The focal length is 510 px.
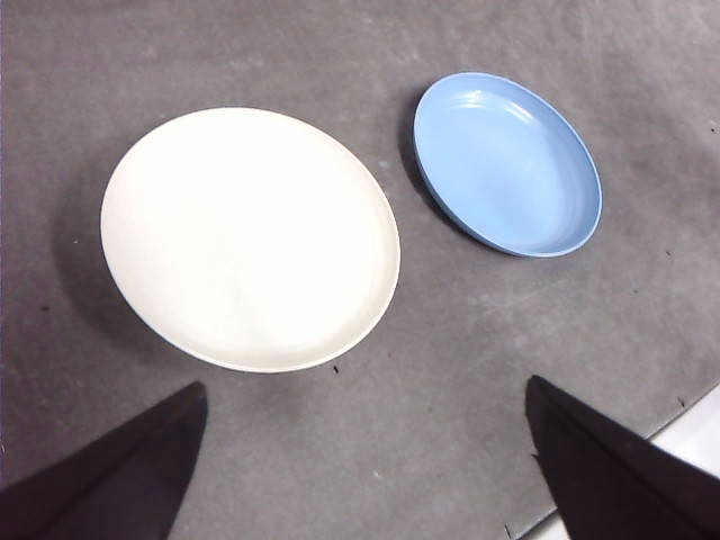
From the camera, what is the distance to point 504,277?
0.446 metres

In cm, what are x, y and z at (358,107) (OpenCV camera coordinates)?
(-0.9, -15.0, 46.8)

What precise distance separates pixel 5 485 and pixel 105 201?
0.542 ft

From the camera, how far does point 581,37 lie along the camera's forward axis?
661 mm

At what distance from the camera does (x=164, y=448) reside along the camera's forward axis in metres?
0.101

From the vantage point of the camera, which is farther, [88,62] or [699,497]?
[88,62]

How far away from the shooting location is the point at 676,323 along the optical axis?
1.640 feet

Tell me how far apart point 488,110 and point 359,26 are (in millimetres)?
156

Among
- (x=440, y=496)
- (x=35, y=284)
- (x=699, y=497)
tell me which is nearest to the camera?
(x=699, y=497)

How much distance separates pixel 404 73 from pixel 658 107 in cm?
36.7

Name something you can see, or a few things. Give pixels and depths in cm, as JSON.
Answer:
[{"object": "pale strip", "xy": [675, 433], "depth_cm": 44.1}, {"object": "blue plate", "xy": [507, 163], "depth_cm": 50.5}, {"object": "white plate", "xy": [249, 236], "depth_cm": 37.2}]

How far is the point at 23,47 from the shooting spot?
372 millimetres

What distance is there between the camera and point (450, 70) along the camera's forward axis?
538mm

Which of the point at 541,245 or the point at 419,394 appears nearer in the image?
the point at 419,394

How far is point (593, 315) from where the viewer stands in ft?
1.524

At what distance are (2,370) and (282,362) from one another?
155mm

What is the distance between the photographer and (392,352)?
378 mm

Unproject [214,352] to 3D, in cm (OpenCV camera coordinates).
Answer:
(-9.5, 5.1, 31.7)
